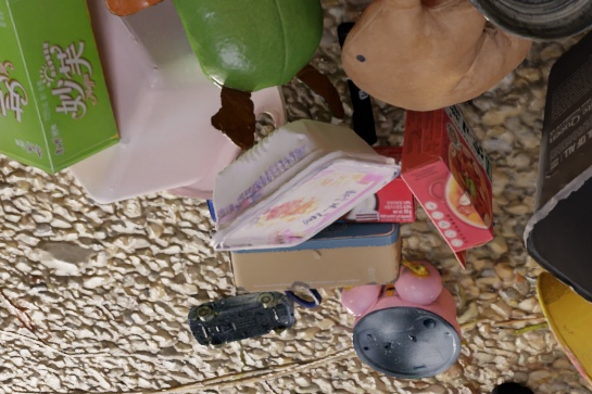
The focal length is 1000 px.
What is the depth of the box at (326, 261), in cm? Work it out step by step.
Edges: (231, 266), (401, 248)
Actual span parallel to the image plane ≈ 17.1 cm
Span in pixels = √((401 − 231)² + (266 − 248)²) = 171 px
Distance = focal length × actual span ÷ span in pixels = 1000 × 17.1 ÷ 171 = 100.0 cm
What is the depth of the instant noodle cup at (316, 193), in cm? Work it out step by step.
Edges: (213, 246), (361, 138)
Actual span parallel to the image plane ≈ 15.9 cm
Span in pixels = √((361 − 213)² + (246 − 138)²) = 183 px
Distance = focal length × actual span ÷ span in pixels = 1000 × 15.9 ÷ 183 = 86.9 cm
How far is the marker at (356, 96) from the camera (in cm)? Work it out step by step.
Edges: (348, 21), (369, 144)
Actual span parallel to the image plane ≈ 11.6 cm
Span in pixels = √((369 − 348)² + (144 − 21)²) = 125 px
Distance = focal length × actual span ÷ span in pixels = 1000 × 11.6 ÷ 125 = 92.8 cm
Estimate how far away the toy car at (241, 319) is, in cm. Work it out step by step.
Edges: (190, 328), (293, 305)
Actual span parallel to the image plane ≈ 11.9 cm
Span in pixels = √((293 − 190)² + (328 − 305)²) = 106 px
Distance = focal length × actual span ÷ span in pixels = 1000 × 11.9 ÷ 106 = 112.3 cm
